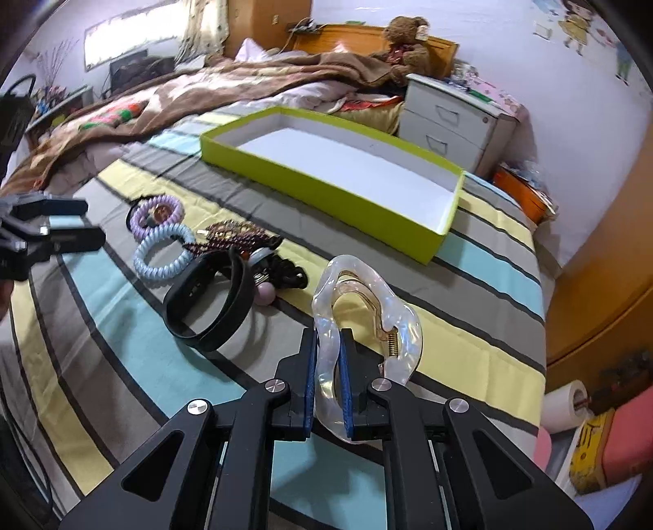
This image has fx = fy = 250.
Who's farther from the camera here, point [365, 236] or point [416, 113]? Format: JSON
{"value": "point [416, 113]"}

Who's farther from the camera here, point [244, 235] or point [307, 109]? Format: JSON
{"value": "point [307, 109]"}

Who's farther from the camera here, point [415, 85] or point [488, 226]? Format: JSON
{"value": "point [415, 85]"}

